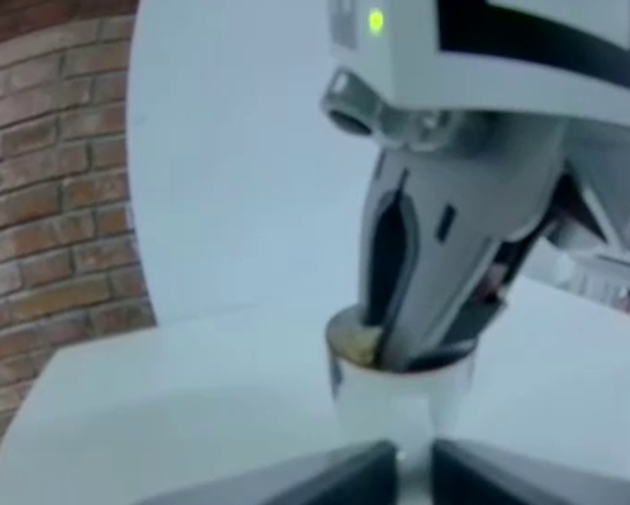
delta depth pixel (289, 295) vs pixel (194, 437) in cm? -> Close to 24.8 centimetres.
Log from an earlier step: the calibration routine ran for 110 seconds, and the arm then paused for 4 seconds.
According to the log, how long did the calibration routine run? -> 110 seconds
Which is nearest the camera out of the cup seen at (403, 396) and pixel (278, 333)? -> The cup seen at (403, 396) sits closer.
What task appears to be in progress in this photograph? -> Reaching into a cup with a gripper
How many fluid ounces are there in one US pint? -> 16 US fluid ounces
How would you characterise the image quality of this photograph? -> The image is brightly lit but soft and somewhat blurry.
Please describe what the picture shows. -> A grey and white robotic gripper reaches into a white cup with a brown rim, where something yellowish is visible, with a white surface and a brick wall around it and another gripper's fingers at the bottom edge.
